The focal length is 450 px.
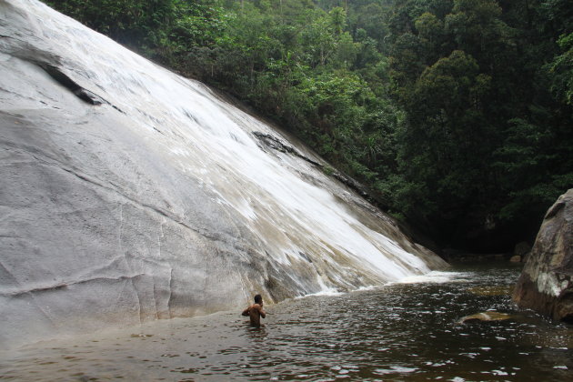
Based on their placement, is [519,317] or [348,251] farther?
[348,251]

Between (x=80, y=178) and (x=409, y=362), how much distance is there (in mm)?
6715

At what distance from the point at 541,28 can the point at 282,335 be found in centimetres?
2561

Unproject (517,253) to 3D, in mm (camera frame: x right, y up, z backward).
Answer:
(13729, -3695, -26656)

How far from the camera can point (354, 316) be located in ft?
27.4

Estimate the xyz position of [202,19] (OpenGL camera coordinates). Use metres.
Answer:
(-6.14, 12.51, -32.78)

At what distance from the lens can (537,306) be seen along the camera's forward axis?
9.11 m

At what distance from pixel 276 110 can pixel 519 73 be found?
14.8 meters

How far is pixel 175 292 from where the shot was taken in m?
8.01

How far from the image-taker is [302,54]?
125 ft

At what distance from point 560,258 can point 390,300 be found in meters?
3.59

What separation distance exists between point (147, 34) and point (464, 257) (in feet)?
83.6

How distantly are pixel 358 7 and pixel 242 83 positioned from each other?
4877 centimetres

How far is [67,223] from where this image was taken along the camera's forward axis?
766 cm

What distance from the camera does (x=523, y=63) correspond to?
2600cm

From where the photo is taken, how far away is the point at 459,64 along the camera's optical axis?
25.3 m

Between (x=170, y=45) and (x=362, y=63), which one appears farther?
(x=362, y=63)

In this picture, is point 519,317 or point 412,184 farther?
point 412,184

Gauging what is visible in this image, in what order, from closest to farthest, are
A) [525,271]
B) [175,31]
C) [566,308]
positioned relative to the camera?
[566,308]
[525,271]
[175,31]

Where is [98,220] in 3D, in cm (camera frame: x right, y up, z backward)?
(-339, -53, -812)

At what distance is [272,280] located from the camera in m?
10.1

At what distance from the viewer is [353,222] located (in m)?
19.5

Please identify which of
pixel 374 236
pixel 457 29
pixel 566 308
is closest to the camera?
pixel 566 308
